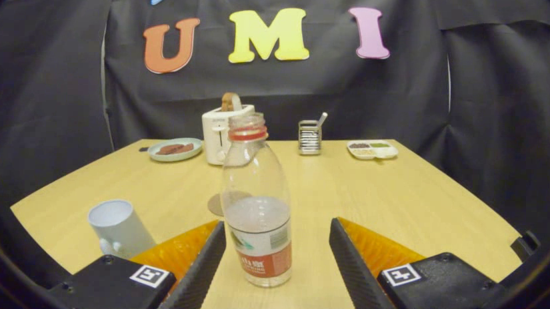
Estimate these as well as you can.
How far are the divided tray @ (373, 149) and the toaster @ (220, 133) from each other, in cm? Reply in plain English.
A straight line from the divided tray @ (373, 149) to the toaster @ (220, 133) would be 43.2 centimetres long.
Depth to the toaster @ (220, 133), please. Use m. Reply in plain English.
The toaster @ (220, 133) lies at roughly 0.546 metres from the camera.
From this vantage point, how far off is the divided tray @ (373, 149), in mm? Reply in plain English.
Seen from the camera, the divided tray @ (373, 149) lies at a depth of 595 millimetres.
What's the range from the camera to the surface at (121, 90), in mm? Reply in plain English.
In camera coordinates, the surface at (121, 90) has a depth of 964 millimetres.
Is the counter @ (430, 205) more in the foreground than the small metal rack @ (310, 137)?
yes
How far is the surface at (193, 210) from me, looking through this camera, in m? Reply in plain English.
The range from the camera to the surface at (193, 210) is 0.368 metres.
